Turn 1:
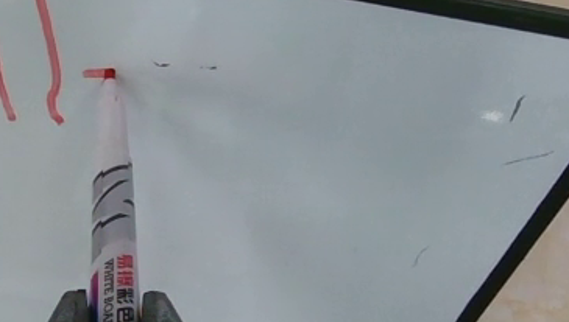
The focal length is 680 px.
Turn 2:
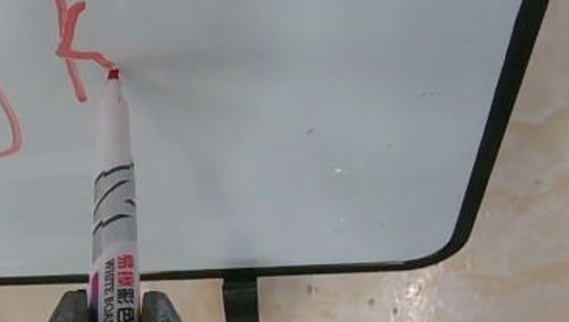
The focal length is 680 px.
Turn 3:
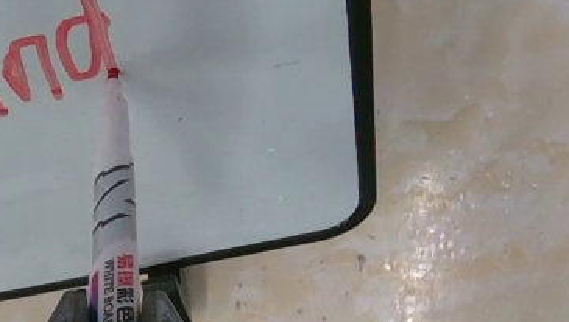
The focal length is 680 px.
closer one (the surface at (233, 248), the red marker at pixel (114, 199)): red marker at pixel (114, 199)
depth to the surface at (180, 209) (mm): 231
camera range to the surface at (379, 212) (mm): 280
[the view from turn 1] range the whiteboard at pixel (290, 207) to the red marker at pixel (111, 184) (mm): 81
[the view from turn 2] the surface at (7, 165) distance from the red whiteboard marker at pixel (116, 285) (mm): 104
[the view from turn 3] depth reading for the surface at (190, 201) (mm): 229
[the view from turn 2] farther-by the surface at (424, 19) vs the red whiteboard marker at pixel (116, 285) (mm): 50
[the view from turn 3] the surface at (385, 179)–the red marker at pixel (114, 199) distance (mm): 157
